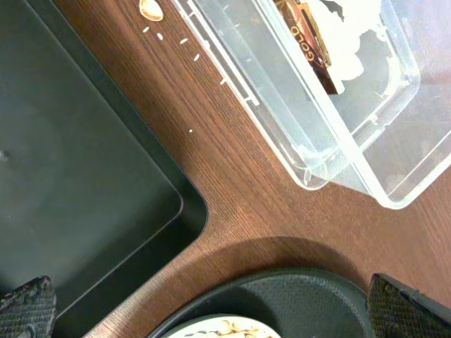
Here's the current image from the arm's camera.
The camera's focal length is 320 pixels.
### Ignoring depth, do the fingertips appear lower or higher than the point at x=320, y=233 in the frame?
Lower.

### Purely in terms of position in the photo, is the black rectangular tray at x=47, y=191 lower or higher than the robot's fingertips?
Higher.

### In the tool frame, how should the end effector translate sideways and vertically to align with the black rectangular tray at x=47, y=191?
Left by 12.9 cm; down by 4.5 cm.

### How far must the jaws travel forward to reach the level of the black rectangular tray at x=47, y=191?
Roughly 14.7 cm.

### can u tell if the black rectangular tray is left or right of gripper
Left.

